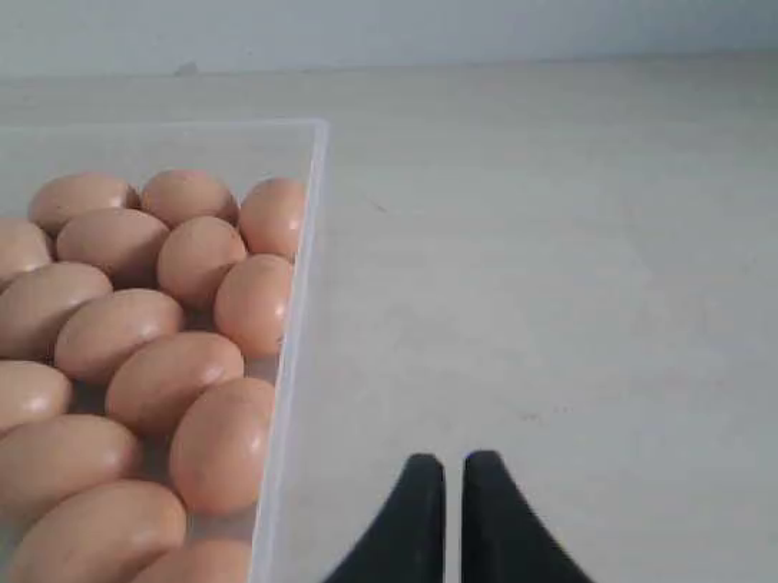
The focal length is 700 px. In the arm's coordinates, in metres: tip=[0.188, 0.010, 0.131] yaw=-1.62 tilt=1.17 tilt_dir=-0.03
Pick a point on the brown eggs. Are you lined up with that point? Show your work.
Brown eggs: at (166, 380)
Spot straight below the gripper: below the picture
Offset right in the picture ≈ -0.120 m
Offset up in the picture ≈ 0.127 m
Picture right, in the arm's axes = (cos(yaw), sin(yaw)) = (cos(-1.62), sin(-1.62)) = (-0.049, -0.999)
Picture up, in the arm's axes = (-sin(yaw), cos(yaw)) = (0.999, -0.049)
Move = offset right * picture right + offset up * picture up = -0.120 * (-0.049, -0.999) + 0.127 * (0.999, -0.049) = (0.133, 0.114) m
Goal = tip + move = (0.188, 0.010) + (0.133, 0.114) = (0.321, 0.124) m
Length of the move = sqrt(0.133^2 + 0.114^2) = 0.175 m
Lined up (within 0.02 m)? 0.175 >= 0.02, so no
